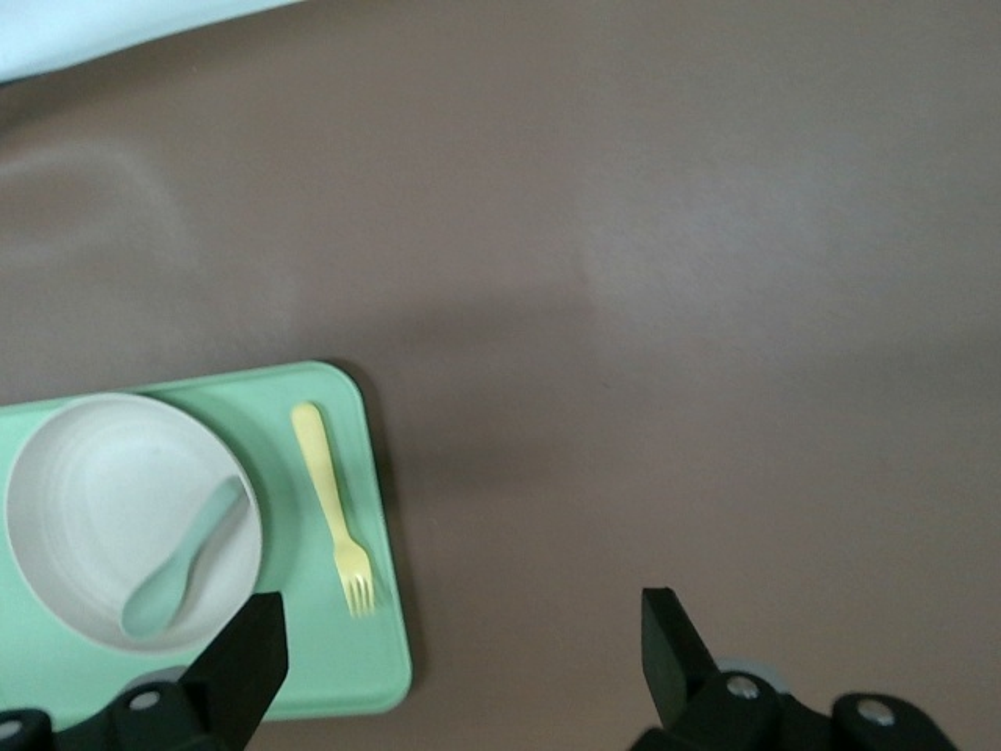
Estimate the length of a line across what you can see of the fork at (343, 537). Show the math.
Physical size ≈ 16.2 cm
Edges: (301, 404), (368, 613)
Size in the image = √((368 - 301)² + (613 - 404)²) = 219 px
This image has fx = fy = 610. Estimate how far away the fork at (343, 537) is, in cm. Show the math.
Depth = focal length · physical size / size in the image = 610 · 16.2 / 219 = 45.1 cm
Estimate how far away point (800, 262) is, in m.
0.384
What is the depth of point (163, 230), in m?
0.430
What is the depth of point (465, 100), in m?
0.394
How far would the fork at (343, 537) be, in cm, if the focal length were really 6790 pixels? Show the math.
Depth = focal length · physical size / size in the image = 6790 · 16.2 / 219 = 502.3 cm
